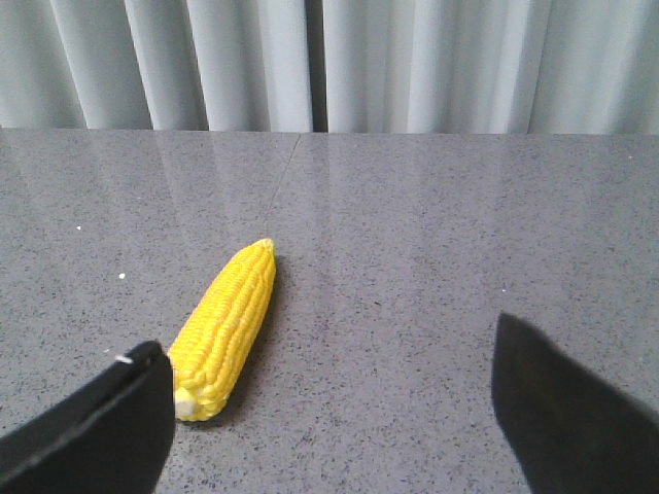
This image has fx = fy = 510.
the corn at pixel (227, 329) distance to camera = 33.4 centimeters
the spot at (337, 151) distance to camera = 66.9 centimeters
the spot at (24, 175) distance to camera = 64.4 centimeters
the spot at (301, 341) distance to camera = 38.7 centimeters
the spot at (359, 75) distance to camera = 70.0 centimeters
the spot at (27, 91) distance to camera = 76.3 centimeters
